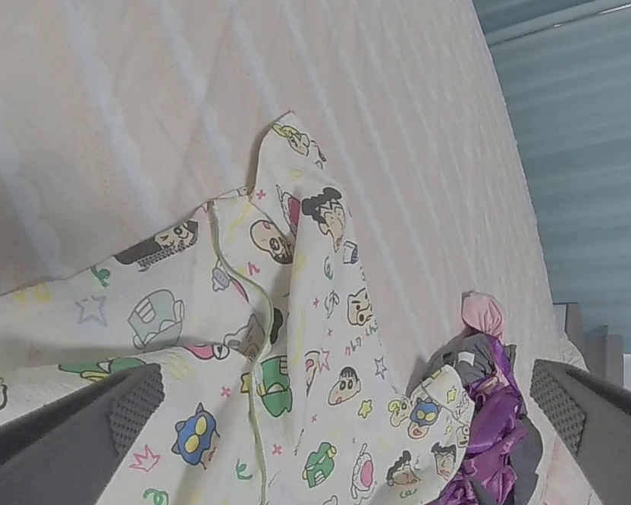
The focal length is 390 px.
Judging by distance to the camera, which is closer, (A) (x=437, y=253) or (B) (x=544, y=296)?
(A) (x=437, y=253)

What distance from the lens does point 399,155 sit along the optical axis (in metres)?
0.52

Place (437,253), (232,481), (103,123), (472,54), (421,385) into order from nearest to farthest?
(103,123) → (232,481) → (421,385) → (437,253) → (472,54)

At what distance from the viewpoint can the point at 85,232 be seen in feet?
0.75

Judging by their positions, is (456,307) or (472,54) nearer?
(456,307)

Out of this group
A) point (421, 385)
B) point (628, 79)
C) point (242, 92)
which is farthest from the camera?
point (628, 79)

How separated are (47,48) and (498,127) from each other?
1018 millimetres

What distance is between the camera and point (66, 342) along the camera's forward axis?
0.21m

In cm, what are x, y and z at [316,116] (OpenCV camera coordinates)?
(0.0, -14.2, 39.6)

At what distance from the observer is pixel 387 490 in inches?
17.19

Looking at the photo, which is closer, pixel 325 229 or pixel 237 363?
pixel 237 363

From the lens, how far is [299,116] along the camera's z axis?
377 mm

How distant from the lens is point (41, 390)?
0.16 metres

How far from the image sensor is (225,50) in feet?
1.02

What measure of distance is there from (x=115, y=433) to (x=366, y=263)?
382 millimetres

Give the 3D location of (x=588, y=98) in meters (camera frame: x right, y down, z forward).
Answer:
(0.983, -0.519, 1.143)

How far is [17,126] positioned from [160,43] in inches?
4.94

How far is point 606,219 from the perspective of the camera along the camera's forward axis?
1.38 meters

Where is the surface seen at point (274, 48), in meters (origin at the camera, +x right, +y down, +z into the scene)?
(-0.043, -0.199, 0.353)

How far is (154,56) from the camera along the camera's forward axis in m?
0.26

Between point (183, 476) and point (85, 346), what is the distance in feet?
0.40

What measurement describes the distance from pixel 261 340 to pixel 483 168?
2.219 feet

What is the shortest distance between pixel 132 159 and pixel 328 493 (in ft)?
1.18
